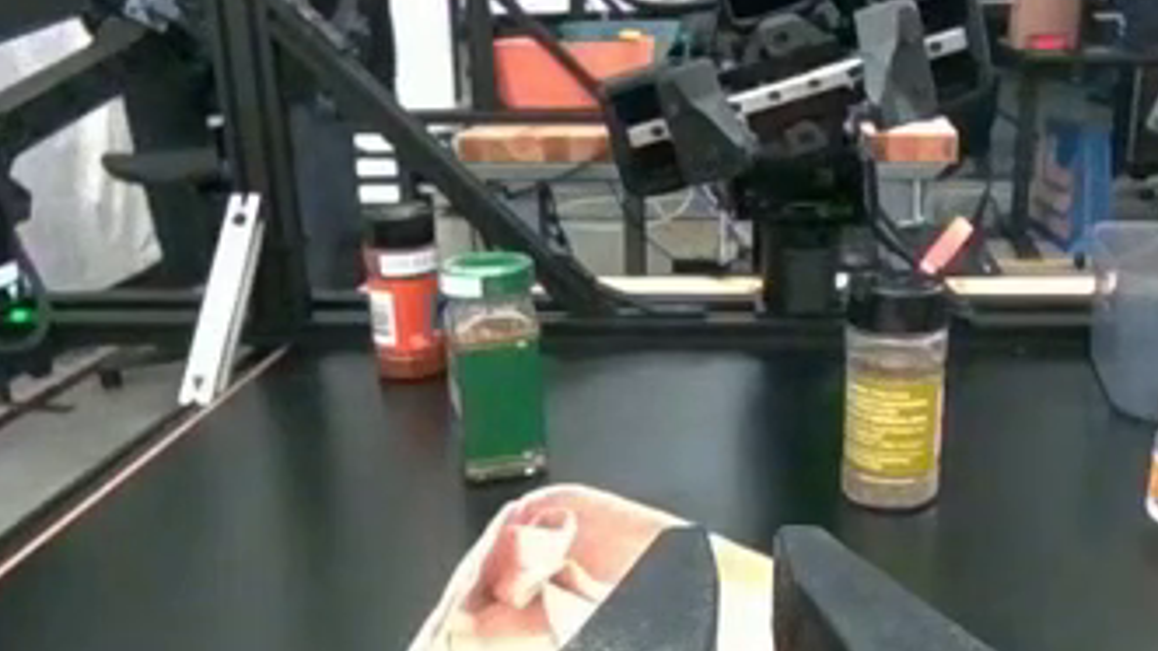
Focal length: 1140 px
How wide must the gripper open to fit around the green-lidded jar at (495, 274), in centimeters? Number only.

4.2

Edge to edge, how wide is the spice jar at (897, 306), in centimeters? Number only.

4.2

What's the physical length of the green-lidded jar at (495, 274), in centimeters? Number only.

11.3

